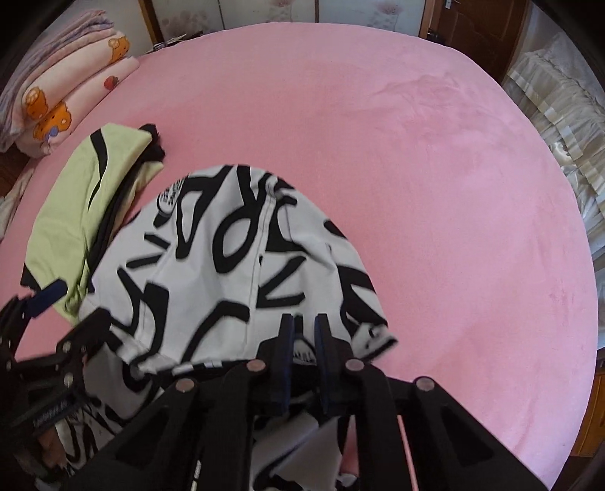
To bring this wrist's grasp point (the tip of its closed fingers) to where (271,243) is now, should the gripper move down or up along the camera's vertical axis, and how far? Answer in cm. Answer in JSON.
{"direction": "up", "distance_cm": 4.8}

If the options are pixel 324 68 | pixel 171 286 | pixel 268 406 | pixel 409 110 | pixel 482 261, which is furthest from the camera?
pixel 324 68

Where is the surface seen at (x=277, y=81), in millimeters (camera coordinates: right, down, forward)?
(-45, -308, 312)

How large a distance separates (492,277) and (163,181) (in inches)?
14.67

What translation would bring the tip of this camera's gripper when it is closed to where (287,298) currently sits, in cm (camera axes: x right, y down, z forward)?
(-1.1, -1.3, 1.5)

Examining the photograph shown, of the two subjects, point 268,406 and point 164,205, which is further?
point 164,205

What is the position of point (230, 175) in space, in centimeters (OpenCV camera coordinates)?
(-6.0, -6.9, 17.4)

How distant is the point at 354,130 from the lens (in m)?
0.242

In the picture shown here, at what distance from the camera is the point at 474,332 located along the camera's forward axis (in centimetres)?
15.0

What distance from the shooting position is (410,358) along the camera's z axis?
14.7 cm

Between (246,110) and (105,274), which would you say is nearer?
(105,274)

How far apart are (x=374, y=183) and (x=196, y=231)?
16.5 centimetres

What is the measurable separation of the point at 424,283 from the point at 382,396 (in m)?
0.133

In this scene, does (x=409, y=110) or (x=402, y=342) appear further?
(x=409, y=110)

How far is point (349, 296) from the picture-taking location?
0.445 feet

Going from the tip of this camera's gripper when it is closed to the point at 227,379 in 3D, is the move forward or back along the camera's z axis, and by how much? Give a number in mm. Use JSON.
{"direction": "back", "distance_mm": 62}

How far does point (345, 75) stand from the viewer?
316 millimetres

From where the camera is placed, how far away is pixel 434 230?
187 mm

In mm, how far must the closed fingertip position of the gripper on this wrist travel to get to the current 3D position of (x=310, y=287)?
24

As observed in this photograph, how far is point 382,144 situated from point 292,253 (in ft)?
0.579

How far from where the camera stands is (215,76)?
1.163 ft

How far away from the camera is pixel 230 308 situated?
147 mm

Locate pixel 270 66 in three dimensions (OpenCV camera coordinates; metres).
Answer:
(-0.068, -0.399, 0.350)

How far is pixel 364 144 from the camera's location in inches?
9.10

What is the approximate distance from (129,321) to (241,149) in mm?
211

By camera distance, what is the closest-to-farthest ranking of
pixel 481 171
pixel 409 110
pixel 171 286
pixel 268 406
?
pixel 268 406
pixel 171 286
pixel 481 171
pixel 409 110

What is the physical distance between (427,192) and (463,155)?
11.0cm
